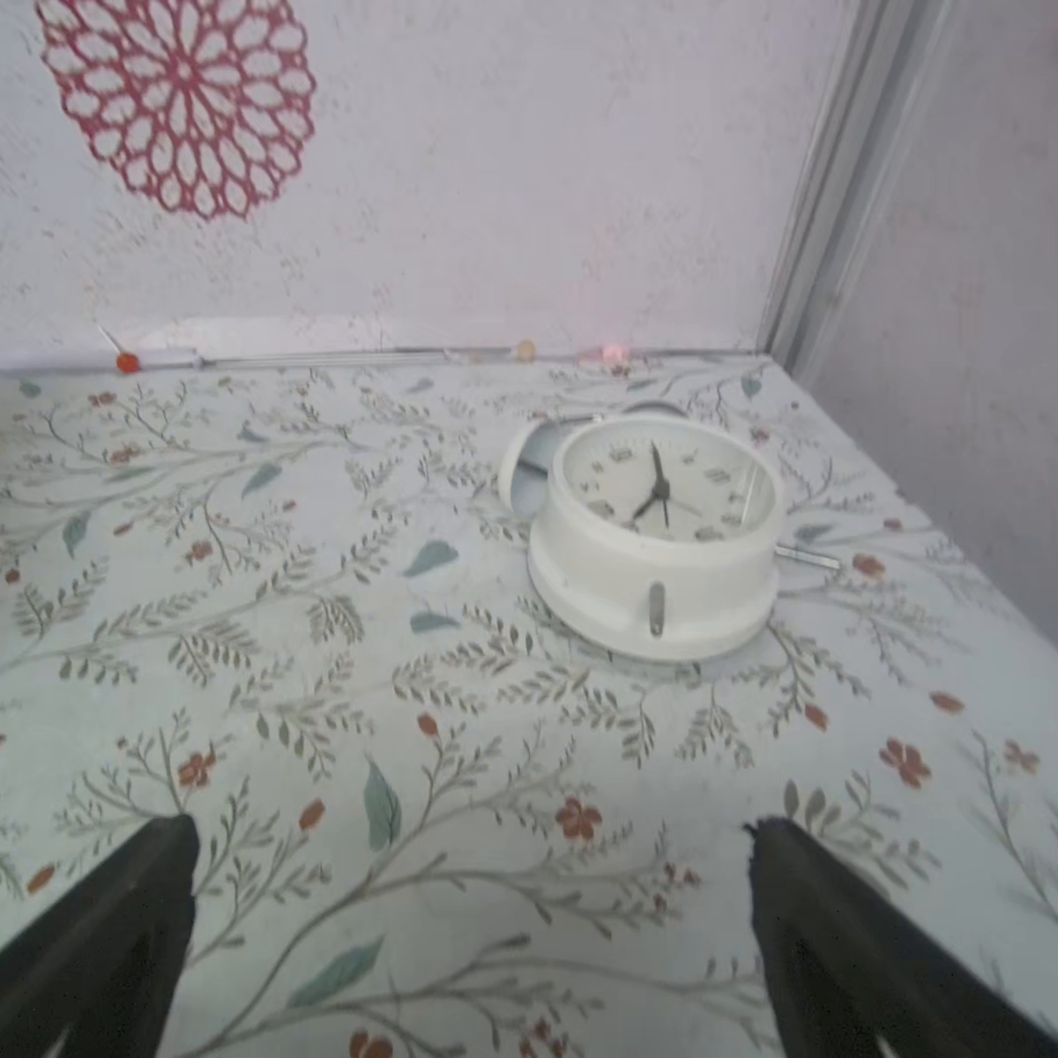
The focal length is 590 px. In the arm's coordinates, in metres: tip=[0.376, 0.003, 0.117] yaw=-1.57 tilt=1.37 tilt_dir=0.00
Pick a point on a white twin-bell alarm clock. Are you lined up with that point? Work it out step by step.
White twin-bell alarm clock: pixel (656, 504)
Where the gripper would land if it went straight down: (463, 1047)
Offset right in the image ~ 0.085 m
Offset up in the image ~ 0.176 m
Image right, in the arm's axes = (cos(yaw), sin(yaw)) = (cos(-1.57), sin(-1.57)) = (0.001, -1.000)
Image up, in the arm's axes = (-sin(yaw), cos(yaw)) = (1.000, 0.001)
Move = offset right * image right + offset up * image up = 0.085 * (0.001, -1.000) + 0.176 * (1.000, 0.001) = (0.176, -0.085) m
Goal = tip + move = (0.376, 0.003) + (0.176, -0.085) = (0.552, -0.082) m
Distance to move = sqrt(0.176**2 + (-0.085)**2) = 0.195 m
Lined up (within 0.02 m)? 0.195 >= 0.02, so no
